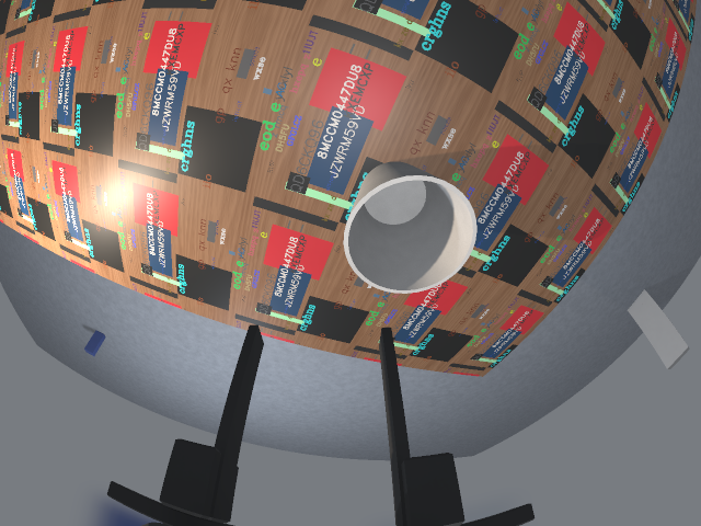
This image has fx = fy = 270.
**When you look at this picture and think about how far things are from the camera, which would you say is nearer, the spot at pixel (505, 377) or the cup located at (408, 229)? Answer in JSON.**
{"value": "cup located at (408, 229)"}

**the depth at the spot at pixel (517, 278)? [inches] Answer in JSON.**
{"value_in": 12.0}

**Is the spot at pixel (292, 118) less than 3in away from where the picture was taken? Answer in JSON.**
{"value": false}

